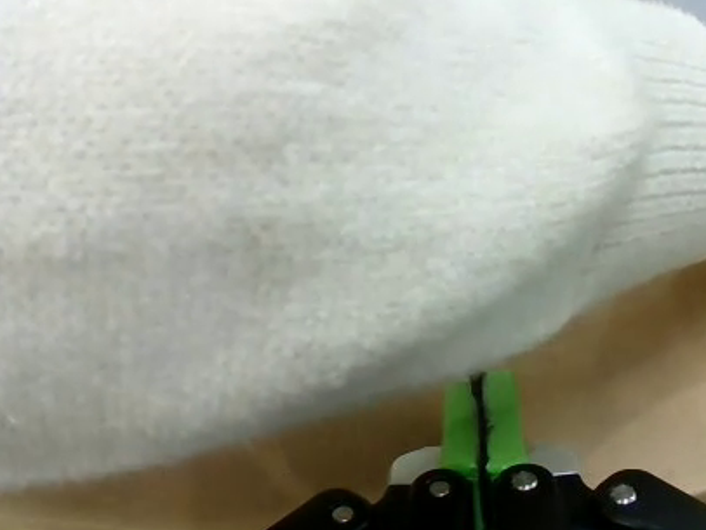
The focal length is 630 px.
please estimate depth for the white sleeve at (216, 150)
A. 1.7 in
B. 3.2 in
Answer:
B
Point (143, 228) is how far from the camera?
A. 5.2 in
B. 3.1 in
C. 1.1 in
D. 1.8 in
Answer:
B
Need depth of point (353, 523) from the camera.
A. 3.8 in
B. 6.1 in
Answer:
A
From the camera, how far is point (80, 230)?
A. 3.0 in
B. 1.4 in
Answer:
A
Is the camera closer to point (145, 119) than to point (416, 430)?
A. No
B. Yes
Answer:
B
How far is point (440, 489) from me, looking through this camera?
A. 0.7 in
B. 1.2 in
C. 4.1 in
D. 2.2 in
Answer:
C
